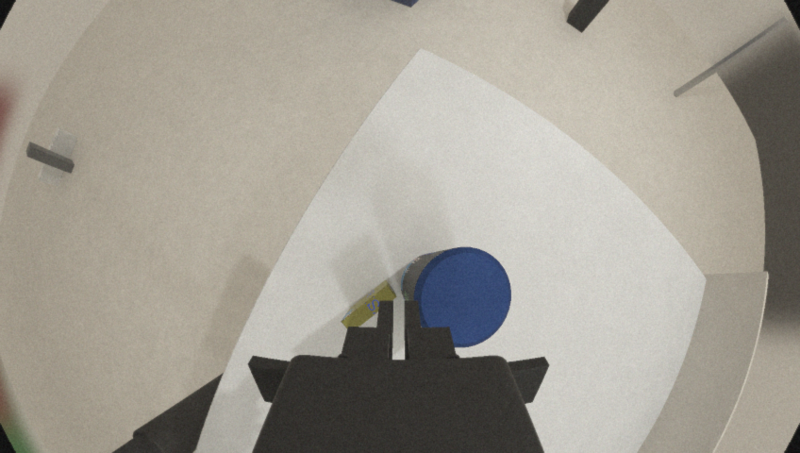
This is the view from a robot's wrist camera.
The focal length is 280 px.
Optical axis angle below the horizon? 82 degrees
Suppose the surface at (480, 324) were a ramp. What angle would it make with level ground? 0 degrees
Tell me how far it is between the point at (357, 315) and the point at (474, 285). 98 millimeters
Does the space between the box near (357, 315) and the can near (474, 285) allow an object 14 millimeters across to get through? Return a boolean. false
